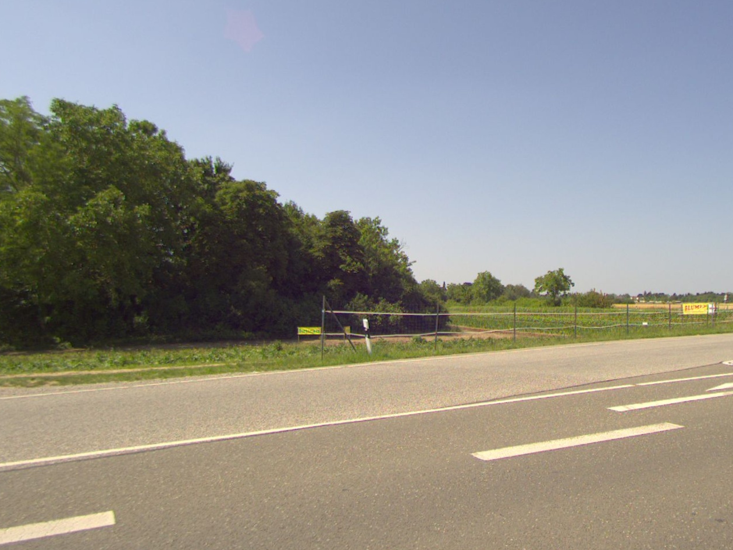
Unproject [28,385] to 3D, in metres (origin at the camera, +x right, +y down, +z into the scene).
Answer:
(-6.05, 1.92, 10.96)

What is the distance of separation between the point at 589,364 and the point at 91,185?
108 ft

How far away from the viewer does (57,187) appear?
39.9 m

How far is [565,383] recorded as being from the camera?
8.66 m

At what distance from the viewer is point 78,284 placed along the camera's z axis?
3486 cm

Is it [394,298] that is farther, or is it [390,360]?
[394,298]

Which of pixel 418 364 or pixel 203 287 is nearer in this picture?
pixel 418 364

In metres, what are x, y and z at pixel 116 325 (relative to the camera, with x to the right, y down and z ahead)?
(-17.01, 3.37, 41.14)

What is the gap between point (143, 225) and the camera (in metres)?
36.6

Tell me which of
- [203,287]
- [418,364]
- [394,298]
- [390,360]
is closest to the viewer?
[418,364]

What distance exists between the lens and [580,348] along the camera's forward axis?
15.4 meters

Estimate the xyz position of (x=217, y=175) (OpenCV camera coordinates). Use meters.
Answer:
(-13.31, -8.62, 53.53)

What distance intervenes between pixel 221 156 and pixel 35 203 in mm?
25361

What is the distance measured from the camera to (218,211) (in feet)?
146

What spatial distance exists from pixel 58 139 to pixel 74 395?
1279 inches

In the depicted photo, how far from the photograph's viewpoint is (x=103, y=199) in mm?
34220

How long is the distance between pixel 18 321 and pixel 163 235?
10.5 m

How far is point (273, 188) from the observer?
4676cm

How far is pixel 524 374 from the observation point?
990cm

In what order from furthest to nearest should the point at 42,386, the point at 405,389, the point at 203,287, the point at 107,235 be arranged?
the point at 203,287 → the point at 107,235 → the point at 42,386 → the point at 405,389

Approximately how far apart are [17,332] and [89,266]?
227 inches

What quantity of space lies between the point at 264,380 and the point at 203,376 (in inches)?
58.7

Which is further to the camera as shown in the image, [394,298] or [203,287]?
[394,298]
